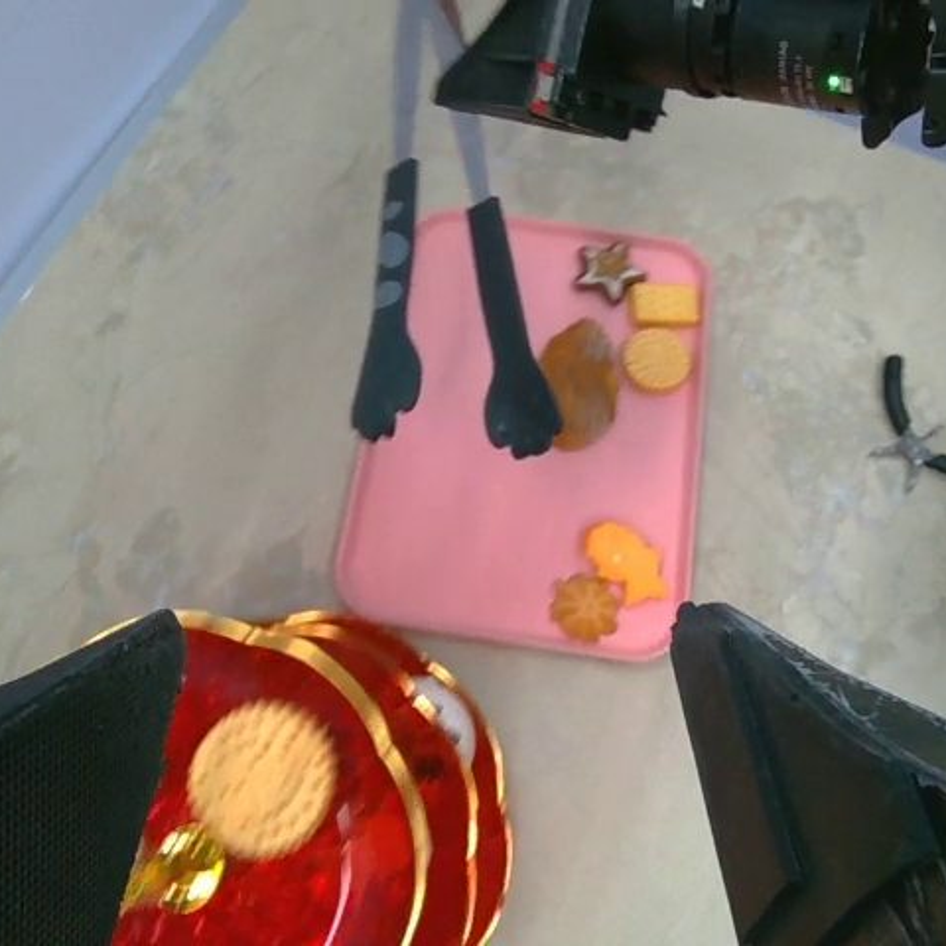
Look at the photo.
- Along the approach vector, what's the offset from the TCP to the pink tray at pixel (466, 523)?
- About 272 millimetres, forward only.
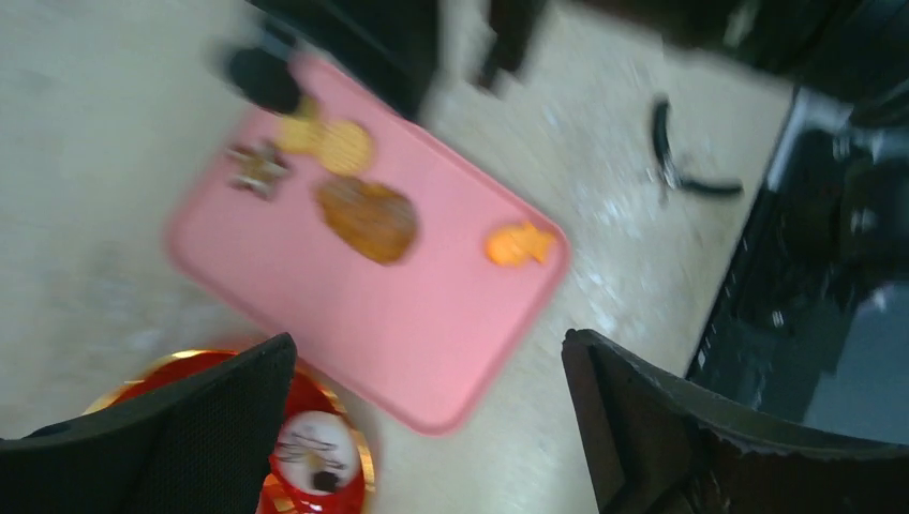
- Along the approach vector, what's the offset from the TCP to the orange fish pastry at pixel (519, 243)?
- About 206 millimetres, forward only.
